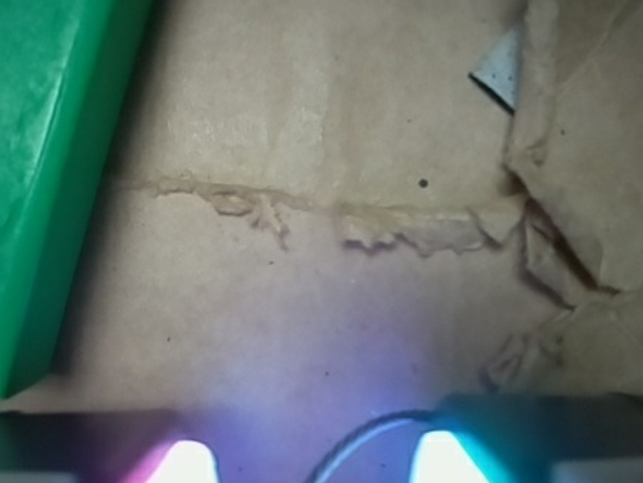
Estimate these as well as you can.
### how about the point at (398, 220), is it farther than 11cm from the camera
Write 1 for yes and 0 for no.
0

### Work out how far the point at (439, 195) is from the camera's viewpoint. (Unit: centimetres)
It's roughly 6.7cm from the lens.

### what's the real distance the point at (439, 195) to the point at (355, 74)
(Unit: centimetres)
2.0cm

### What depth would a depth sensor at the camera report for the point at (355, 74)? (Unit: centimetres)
I'd estimate 6.8cm.

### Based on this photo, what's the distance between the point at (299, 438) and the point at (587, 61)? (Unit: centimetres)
Around 6.5cm.

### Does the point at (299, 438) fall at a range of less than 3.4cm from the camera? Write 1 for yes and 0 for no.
0

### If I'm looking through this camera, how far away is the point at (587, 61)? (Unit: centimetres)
6.7cm, roughly.

